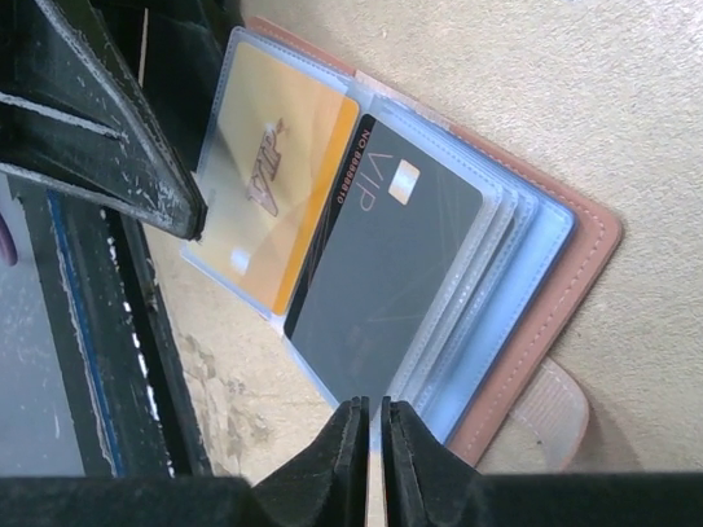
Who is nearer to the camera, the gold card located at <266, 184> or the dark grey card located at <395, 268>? dark grey card
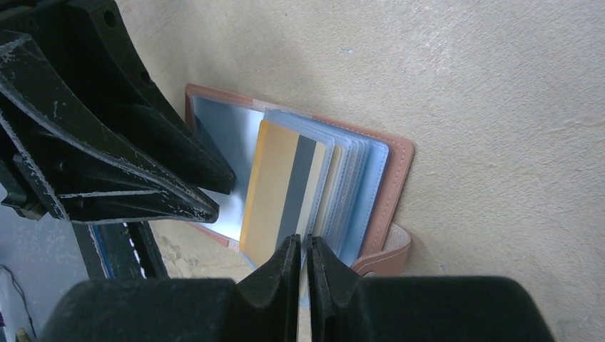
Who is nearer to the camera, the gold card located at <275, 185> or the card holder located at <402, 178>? card holder
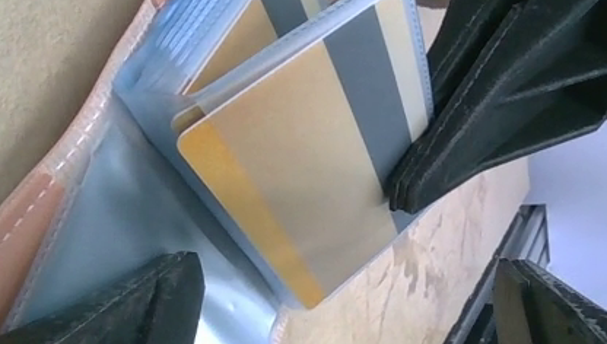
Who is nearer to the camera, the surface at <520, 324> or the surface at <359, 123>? surface at <520, 324>
